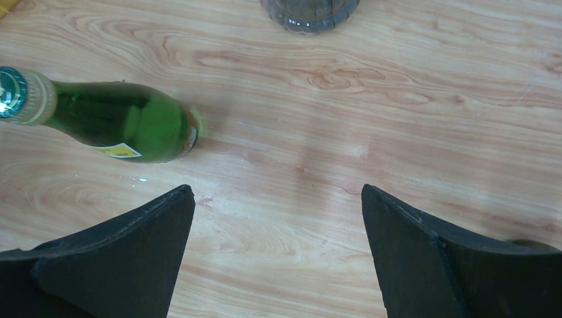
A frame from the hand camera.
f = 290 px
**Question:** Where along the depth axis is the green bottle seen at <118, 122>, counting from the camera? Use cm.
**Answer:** It's about 19.3 cm away.

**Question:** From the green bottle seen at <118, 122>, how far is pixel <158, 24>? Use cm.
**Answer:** About 18.4 cm, straight-line.

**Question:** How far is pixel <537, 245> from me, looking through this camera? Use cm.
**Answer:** Depth: 27.9 cm.

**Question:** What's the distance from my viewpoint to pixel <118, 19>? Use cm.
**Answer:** About 32.5 cm from the camera.

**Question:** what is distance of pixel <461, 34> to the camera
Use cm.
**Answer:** I'd estimate 29.9 cm.

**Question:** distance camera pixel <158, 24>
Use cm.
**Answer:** The camera is 32.2 cm from pixel <158, 24>.

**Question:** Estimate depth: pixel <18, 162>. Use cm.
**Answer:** I'd say 33.0 cm.

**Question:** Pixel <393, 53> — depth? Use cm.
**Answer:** Around 30.3 cm.

